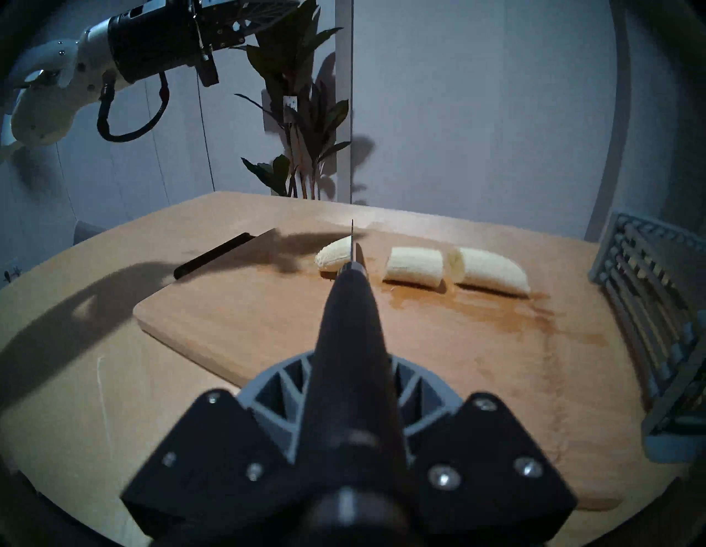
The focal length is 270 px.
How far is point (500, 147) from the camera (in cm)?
112.9
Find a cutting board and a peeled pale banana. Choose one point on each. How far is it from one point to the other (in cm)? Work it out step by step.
Cutting board: pixel (547, 352), depth ≈ 16.9 cm
Peeled pale banana: pixel (474, 266), depth ≈ 22.3 cm
Difference across the image ≈ 6.7 cm
Depth difference = 22.3 - 16.9 = 5.4 cm
Distance = sqrt(difference across the image^2 + depth difference^2) = sqrt(6.7^2 + 5.4^2) = 8.6 cm
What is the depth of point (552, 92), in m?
0.924
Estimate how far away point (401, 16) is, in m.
1.152
